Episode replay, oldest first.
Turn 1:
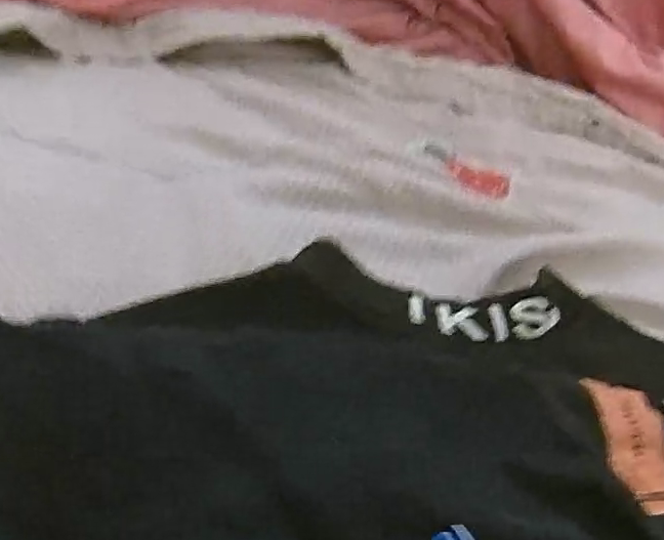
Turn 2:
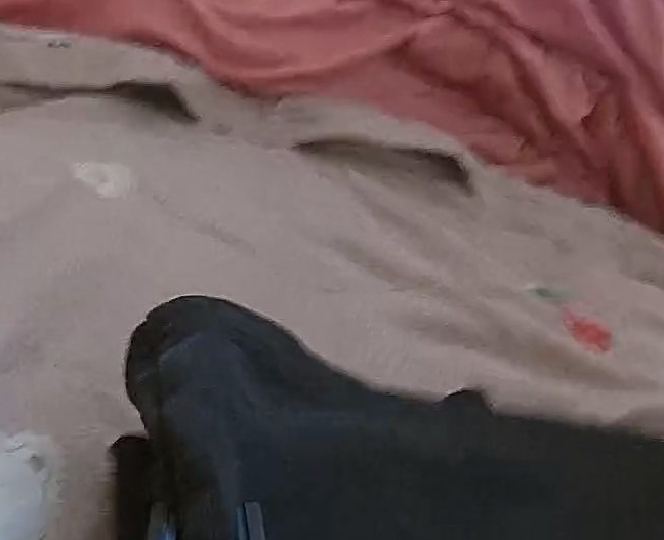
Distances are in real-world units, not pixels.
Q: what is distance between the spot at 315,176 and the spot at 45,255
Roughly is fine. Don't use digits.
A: eight inches
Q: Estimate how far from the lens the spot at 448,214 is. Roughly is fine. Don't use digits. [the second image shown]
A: eighteen inches
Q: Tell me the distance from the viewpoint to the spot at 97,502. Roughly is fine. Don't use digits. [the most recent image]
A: seven inches
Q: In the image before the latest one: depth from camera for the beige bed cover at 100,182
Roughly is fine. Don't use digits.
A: eleven inches
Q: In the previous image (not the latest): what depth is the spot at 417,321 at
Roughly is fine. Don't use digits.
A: ten inches
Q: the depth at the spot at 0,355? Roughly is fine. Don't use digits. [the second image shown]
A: eight inches
